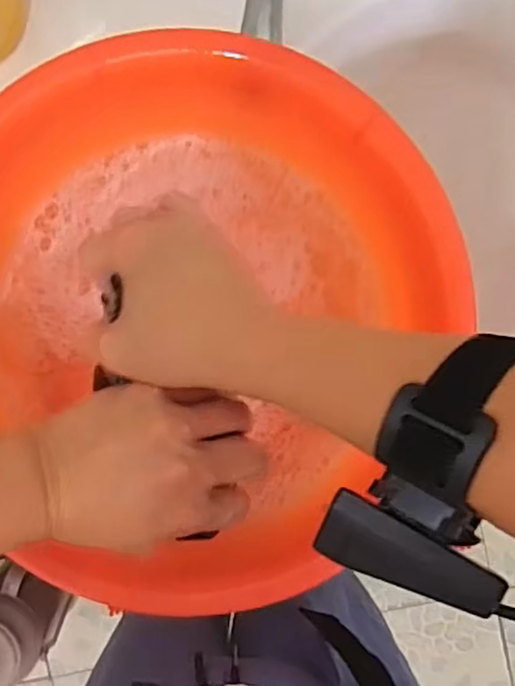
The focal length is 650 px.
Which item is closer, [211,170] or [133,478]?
[133,478]

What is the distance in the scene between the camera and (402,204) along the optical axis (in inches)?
17.22

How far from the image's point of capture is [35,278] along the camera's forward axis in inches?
19.73

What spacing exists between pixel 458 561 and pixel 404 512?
0.083 ft

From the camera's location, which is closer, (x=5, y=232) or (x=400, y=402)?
(x=400, y=402)

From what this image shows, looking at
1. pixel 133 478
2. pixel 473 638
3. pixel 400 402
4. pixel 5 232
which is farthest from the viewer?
pixel 473 638

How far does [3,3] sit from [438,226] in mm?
346

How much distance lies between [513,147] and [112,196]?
36.8 cm

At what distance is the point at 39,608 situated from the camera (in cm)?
94.9

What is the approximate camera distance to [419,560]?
244 mm

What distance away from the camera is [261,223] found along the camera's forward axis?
19.91 inches

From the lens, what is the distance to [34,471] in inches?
11.07

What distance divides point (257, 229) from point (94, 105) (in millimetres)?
147

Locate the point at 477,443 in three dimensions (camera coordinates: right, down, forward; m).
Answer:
(0.071, 0.034, 0.219)

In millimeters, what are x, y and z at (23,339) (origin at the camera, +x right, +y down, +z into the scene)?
(-188, -1, 503)

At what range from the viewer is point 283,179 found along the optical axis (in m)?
0.51

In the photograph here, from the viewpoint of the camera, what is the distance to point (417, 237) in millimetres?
440

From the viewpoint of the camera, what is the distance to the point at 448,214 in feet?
1.40

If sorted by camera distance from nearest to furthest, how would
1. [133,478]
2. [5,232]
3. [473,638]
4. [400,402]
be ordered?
[400,402] < [133,478] < [5,232] < [473,638]

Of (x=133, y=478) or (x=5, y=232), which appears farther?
(x=5, y=232)

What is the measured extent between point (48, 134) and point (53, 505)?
0.852 feet

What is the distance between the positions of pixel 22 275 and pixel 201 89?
19.2 centimetres

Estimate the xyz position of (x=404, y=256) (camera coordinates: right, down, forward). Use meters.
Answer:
(0.096, -0.055, 0.459)
